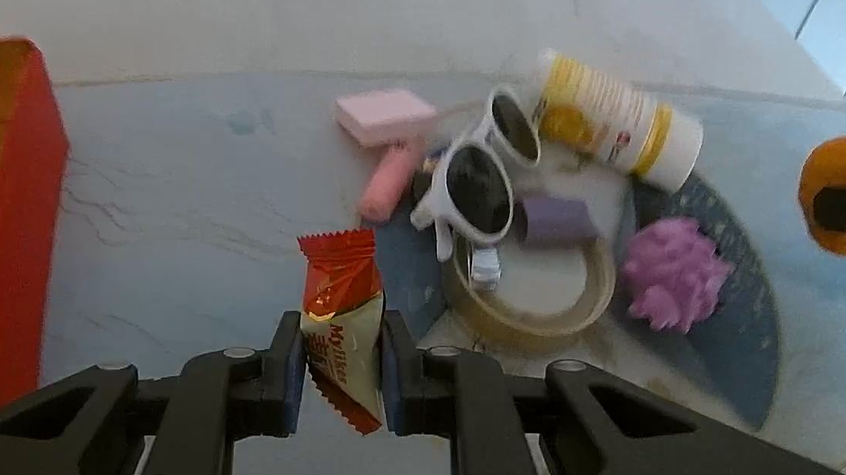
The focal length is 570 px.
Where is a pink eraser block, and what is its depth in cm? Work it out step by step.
Location: (382, 116)
Edge pixels: (340, 124), (435, 108)
Apparent size = √((435 - 340)² + (124 - 108)²) = 96 px
Physical size ≈ 4.9 cm
Distance = focal length · physical size / apparent size = 570 · 4.9 / 96 = 29.1 cm
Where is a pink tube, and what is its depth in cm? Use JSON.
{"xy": [399, 164], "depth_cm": 27.3}
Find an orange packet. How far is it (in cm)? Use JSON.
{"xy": [344, 295], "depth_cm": 13.3}
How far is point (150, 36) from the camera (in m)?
0.343
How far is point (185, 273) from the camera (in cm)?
23.8
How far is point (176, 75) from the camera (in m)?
0.321
